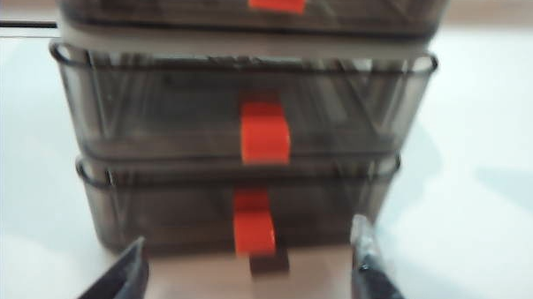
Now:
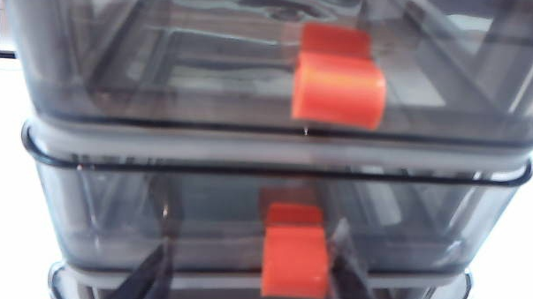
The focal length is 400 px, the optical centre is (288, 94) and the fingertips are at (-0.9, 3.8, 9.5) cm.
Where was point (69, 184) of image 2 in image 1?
[85, 85]
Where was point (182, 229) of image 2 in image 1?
[180, 125]
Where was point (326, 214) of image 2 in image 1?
[288, 113]
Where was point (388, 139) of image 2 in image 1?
[323, 35]
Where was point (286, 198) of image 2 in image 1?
[256, 100]
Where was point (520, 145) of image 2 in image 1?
[420, 37]
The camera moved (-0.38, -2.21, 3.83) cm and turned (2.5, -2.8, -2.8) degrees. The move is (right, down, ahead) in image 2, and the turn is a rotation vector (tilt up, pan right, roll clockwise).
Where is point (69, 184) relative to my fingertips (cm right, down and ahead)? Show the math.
Same point in image 1: (85, 85)
Lens distortion: small
With the camera's turn undone = (85, 85) rotated by (-2.5, 2.8, 2.8) degrees = (109, 93)
Shift in y = 93 − 184 = -91 px
Pixels from centre = 93 − 94 = -1 px
Depth = (focal length × move down − pixels from centre × move ahead) / shift = (400 × (-2.21) − (-1) × 3.83) / (-91) = (-884 − (-3.83)) / (-91) = -880.17 / (-91) = 9.7 cm
Right of the camera = (x − centre x) × depth / focal length = (69 − 288) × 9.7 / 400 = -5.3 cm
Down from the camera = (y − centre y) × depth / focal length = (184 − 94) × 9.7 / 400 = 2.2 cm
From the fingertips = (right, down, depth) − fingertips = (-5.3, 2.2, 9.7) − (-0.9, 3.8, 9.5) = (-4.4, -1.6, 0.2) cm
Between the fingers? maybe
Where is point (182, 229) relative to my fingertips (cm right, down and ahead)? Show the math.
Same point in image 1: (180, 125)
Lens distortion: small
With the camera's turn undone = (180, 125) rotated by (-2.5, 2.8, 2.8) degrees = (199, 137)
Shift in y = 137 − 229 = -92 px
Pixels from centre = 137 − 94 = 43 px
Depth = (focal length × move down − pixels from centre × move ahead) / shift = (400 × (-2.21) − 43 × 3.83) / (-92) = (-884 − 164.69) / (-92) = -1048.69 / (-92) = 11.4 cm
Right of the camera = (x − centre x) × depth / focal length = (182 − 288) × 11.4 / 400 = -3.0 cm
Down from the camera = (y − centre y) × depth / focal length = (229 − 94) × 11.4 / 400 = 3.8 cm
From the fingertips = (right, down, depth) − fingertips = (-3.0, 3.8, 11.4) − (-0.9, 3.8, 9.5) = (-2.1, 0.0, 1.9) cm
Between the fingers? no
